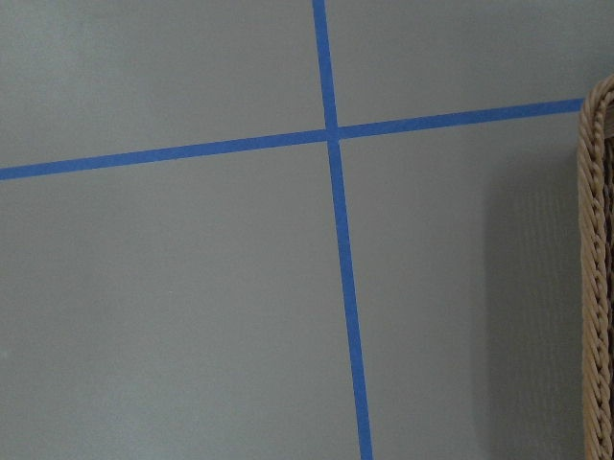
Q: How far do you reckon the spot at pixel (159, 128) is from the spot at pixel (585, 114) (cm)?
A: Straight line: 32.4 cm.
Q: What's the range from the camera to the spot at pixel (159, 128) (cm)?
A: About 38.2 cm from the camera.
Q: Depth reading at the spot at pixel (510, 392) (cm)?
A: I'd say 36.6 cm.
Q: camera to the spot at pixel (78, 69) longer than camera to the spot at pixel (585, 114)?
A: Yes
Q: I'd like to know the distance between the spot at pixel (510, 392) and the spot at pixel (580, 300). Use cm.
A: The distance is about 9.4 cm.
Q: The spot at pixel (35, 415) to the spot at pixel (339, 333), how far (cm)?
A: Approximately 28.2 cm.
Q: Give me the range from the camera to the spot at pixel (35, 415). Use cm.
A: It's about 39.7 cm away.
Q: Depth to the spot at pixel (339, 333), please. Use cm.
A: Its depth is about 37.5 cm.
